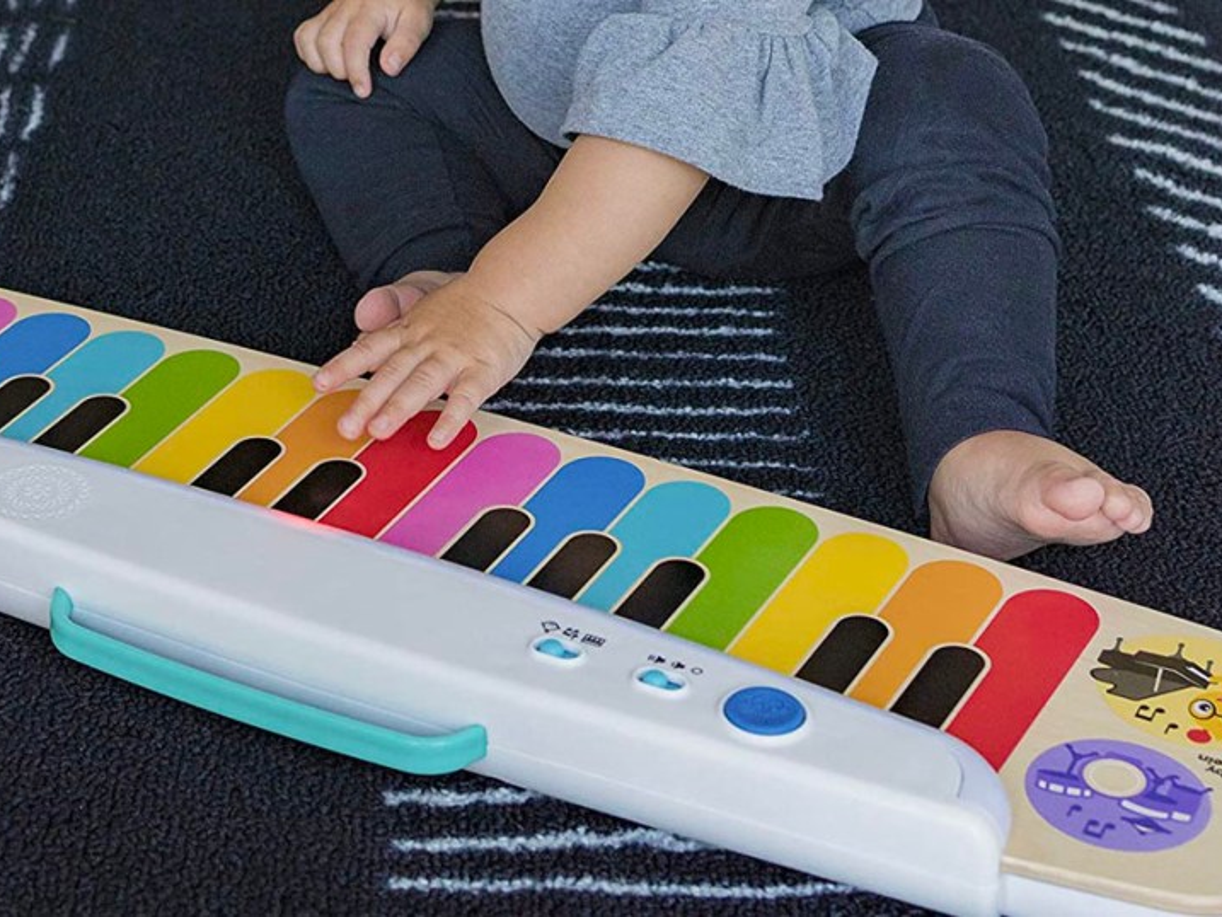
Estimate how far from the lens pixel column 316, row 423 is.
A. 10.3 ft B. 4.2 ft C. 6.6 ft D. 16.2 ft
B.
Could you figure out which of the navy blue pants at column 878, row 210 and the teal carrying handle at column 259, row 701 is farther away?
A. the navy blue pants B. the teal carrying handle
A.
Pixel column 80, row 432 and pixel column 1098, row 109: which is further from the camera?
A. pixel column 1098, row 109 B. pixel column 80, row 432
A.
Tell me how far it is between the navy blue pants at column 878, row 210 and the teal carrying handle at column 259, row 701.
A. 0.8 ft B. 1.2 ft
B.
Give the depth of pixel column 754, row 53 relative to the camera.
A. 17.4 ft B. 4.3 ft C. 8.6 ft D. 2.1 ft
B.
